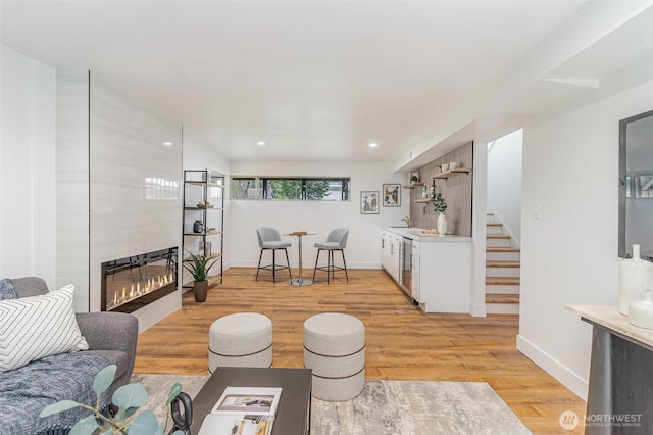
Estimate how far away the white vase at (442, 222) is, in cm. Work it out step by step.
Endpoints: (441, 211), (441, 235)
True span ≈ 32.8 cm
Span in pixels = 235 - 211 = 24 px
Focal length ≈ 320 px
Depth = focal length * true span / span in pixels = 320 * 32.8 / 24 = 437.3 cm
